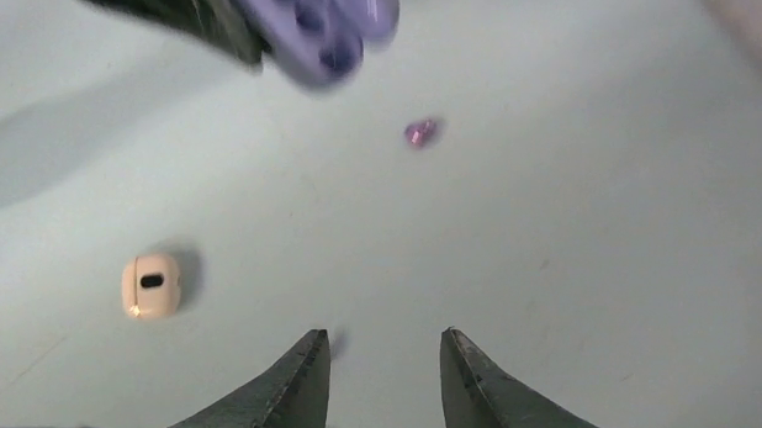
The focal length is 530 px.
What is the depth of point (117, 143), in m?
0.483
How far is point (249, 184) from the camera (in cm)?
46.1
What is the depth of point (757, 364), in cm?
39.1
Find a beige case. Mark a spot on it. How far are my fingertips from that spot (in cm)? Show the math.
Where the fingertips would meet: at (384, 339), depth ≈ 14.9 cm
Beige case: at (152, 270), depth ≈ 42.0 cm
Ahead = object depth - fingertip depth = 42.0 - 14.9 = 27.1 cm
Right of the fingertips ≈ -18.6 cm
Down from the fingertips ≈ -2.3 cm
Total distance = sqrt(ahead^2 + right^2 + down^2) = sqrt(27.1^2 + (-18.6)^2 + (-2.3)^2) = 32.9 cm
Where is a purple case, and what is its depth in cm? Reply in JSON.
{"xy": [318, 17], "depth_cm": 19.7}
